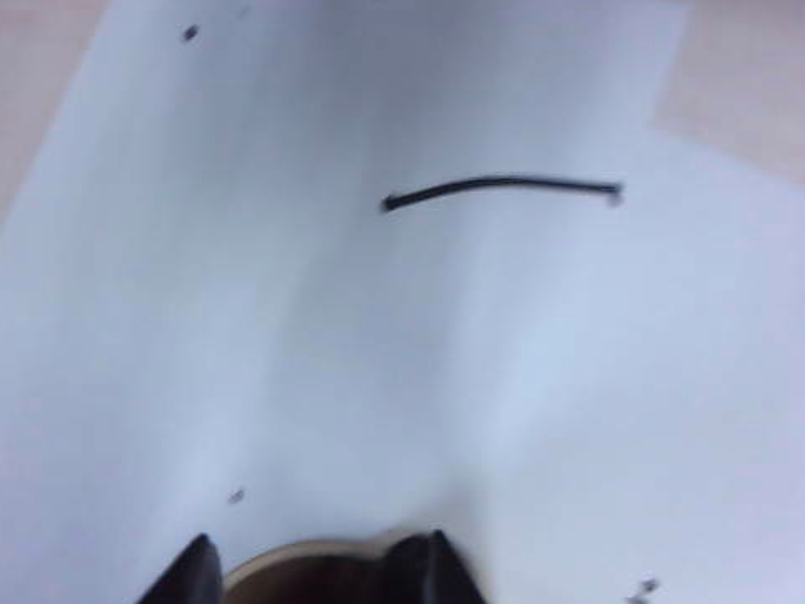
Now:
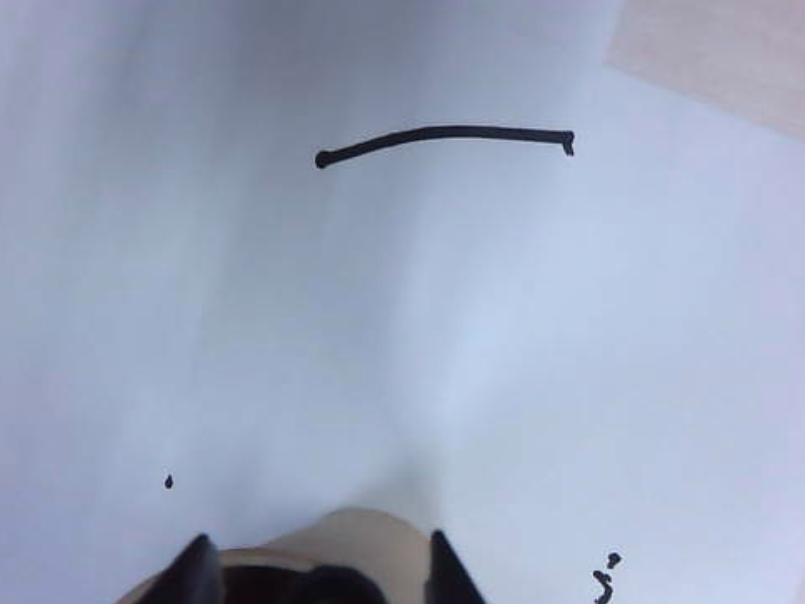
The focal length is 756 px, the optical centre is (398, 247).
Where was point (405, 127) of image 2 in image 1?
[466, 176]
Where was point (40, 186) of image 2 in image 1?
[134, 219]
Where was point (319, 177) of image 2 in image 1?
[383, 221]
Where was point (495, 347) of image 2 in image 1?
[542, 380]
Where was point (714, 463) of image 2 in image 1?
[746, 497]
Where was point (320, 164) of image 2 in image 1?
[386, 208]
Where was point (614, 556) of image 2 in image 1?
[650, 583]
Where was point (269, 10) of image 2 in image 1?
[344, 69]
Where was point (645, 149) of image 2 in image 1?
[685, 203]
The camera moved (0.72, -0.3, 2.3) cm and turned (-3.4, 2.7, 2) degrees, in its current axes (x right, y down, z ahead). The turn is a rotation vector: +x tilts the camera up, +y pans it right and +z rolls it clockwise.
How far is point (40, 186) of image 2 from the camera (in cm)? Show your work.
Same point in image 1: (134, 219)
Lens distortion: small
Corrected for the turn = (134, 219) rotated by (3.4, -2.7, -2) degrees = (91, 183)
Parallax in x = 91 − 40 = 51 px
Pixels from centre = 91 − 398 = -307 px
Depth = (focal length × move right − pixels from centre × move ahead) ÷ parallax = (756 × 0.72 − (-307) × 2.3) ÷ 51 = (544.32 − (-706.1)) ÷ 51 = 1250.42 ÷ 51 = 24.5 cm
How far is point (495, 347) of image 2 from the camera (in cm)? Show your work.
Same point in image 1: (542, 380)
Lens distortion: small
Corrected for the turn = (542, 380) rotated by (3.4, -2.7, -2) degrees = (508, 329)
Parallax in y = 329 − 347 = -18 px
Pixels from centre = 329 − 247 = 82 px
Depth = (focal length × move down − pixels from centre × move ahead) ÷ parallax = (756 × (-0.3) − 82 × 2.3) ÷ (-18) = (-226.8 − 188.6) ÷ (-18) = -415.4 ÷ (-18) = 23.1 cm
